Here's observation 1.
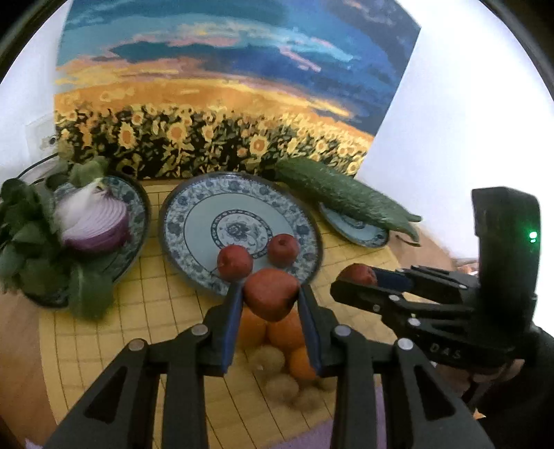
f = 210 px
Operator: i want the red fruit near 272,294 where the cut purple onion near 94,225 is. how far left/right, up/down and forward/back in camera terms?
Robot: Left 0.132 metres, up 0.039 metres, forward 0.008 metres.
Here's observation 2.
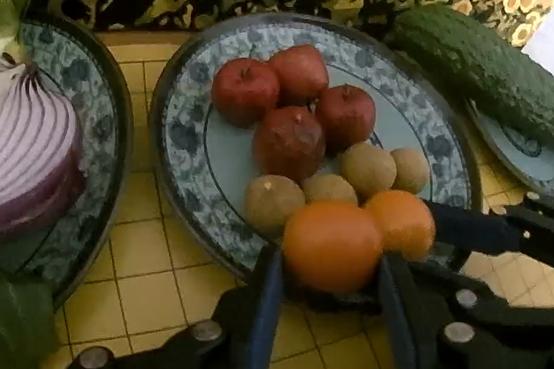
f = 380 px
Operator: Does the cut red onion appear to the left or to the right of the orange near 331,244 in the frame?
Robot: Left.
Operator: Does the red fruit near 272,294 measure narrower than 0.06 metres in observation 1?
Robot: Yep.
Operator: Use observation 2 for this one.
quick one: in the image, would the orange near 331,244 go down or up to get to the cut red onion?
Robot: Up.
